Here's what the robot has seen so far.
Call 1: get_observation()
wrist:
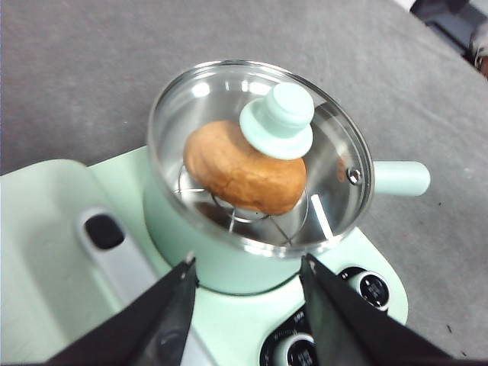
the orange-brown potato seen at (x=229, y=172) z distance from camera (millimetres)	232
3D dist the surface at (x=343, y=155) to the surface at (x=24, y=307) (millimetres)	230
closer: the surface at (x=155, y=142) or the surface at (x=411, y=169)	surface at (x=155, y=142)
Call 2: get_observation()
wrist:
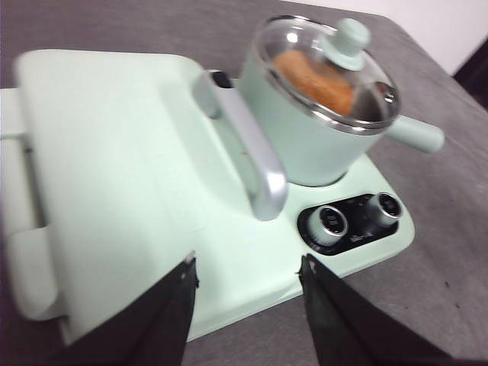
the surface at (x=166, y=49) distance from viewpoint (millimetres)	499
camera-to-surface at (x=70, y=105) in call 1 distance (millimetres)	377
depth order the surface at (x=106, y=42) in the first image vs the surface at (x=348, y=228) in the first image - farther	surface at (x=106, y=42) in the first image
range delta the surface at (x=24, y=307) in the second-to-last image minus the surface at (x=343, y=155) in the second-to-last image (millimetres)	-68
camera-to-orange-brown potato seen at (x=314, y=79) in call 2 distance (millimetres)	333
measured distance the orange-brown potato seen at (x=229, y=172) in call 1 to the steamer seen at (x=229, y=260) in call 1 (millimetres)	59
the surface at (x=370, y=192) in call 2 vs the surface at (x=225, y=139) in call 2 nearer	surface at (x=225, y=139) in call 2
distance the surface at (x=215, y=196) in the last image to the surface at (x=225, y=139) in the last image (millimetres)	62
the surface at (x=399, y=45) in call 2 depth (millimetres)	856
